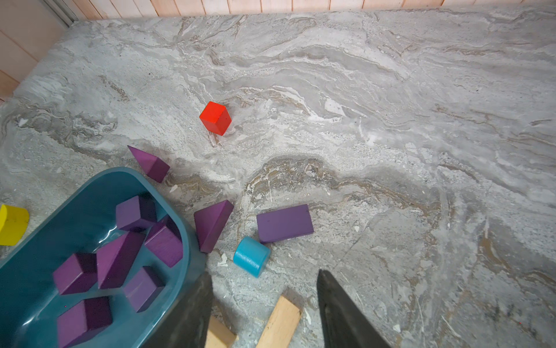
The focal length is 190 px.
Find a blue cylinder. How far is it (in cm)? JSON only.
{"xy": [251, 256], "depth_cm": 19.6}
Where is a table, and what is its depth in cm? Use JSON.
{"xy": [391, 120], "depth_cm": 26.2}
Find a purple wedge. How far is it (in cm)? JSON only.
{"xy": [212, 224], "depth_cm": 21.7}
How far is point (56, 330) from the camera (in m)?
0.225
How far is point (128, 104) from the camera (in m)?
0.363
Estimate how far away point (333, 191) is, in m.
0.237
